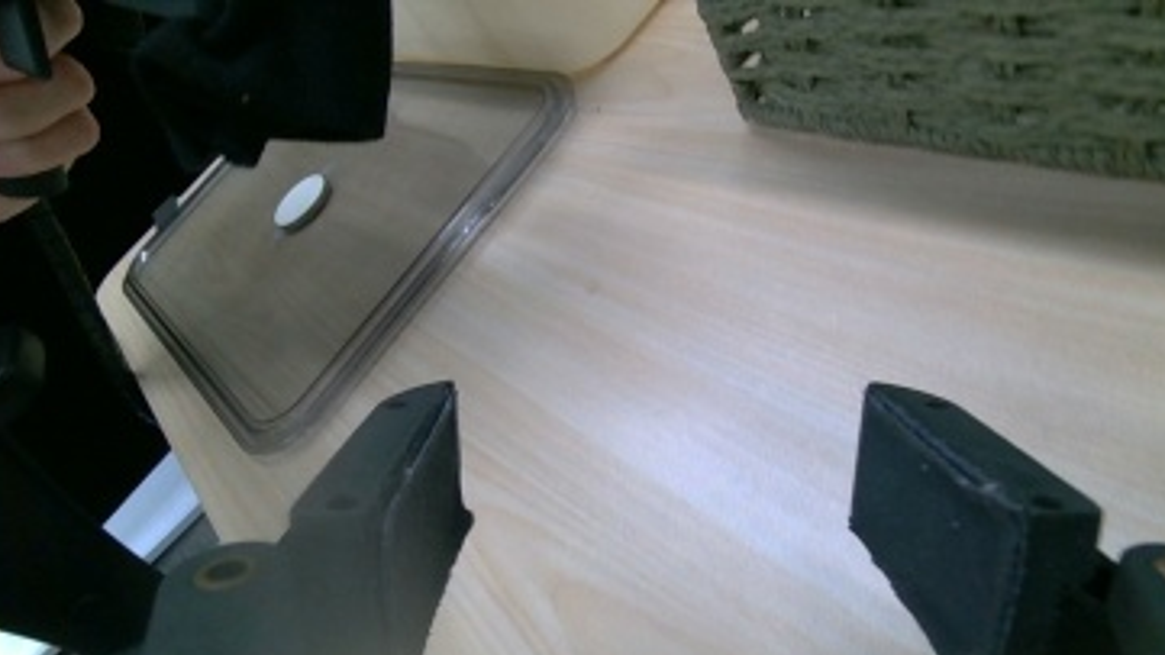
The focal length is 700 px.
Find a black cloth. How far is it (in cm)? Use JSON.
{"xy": [266, 72], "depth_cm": 19.8}
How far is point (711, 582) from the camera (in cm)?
16.0
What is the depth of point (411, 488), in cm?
7.8
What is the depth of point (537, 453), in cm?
20.6
